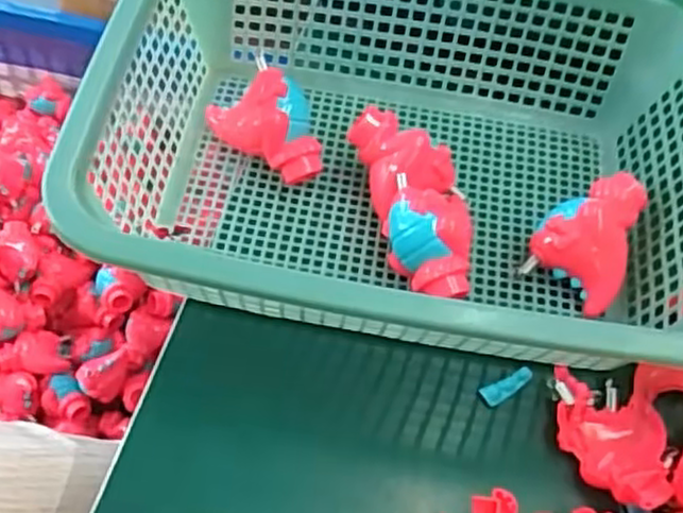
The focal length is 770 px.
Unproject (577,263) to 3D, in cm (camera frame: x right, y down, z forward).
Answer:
(13.4, 0.5, 44.6)

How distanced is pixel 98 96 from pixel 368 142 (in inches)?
6.19

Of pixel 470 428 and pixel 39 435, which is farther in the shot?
pixel 39 435

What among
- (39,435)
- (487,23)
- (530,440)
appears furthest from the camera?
(487,23)

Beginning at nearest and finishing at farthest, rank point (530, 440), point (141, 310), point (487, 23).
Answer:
point (530, 440) < point (487, 23) < point (141, 310)

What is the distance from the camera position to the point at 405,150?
46.4 centimetres

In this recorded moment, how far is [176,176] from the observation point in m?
0.48

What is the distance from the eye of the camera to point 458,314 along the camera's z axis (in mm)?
344

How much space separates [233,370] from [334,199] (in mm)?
135

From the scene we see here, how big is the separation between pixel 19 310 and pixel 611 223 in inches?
24.72

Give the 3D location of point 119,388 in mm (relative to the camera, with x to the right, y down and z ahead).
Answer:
(-244, 145, 832)

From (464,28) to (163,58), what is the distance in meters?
0.20

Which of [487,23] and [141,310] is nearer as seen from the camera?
[487,23]

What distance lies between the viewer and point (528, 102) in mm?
546

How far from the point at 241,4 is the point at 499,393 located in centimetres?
30.0

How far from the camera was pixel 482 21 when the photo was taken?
1.691 feet

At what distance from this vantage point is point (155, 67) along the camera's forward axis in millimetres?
463

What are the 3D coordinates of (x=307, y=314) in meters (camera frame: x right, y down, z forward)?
(-0.019, 0.033, 0.424)

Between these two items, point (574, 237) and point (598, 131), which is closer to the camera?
point (574, 237)

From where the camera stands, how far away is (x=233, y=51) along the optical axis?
538 mm

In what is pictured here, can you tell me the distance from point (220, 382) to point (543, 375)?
0.584 feet

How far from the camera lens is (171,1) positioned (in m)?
0.47

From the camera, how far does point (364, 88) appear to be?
0.55m
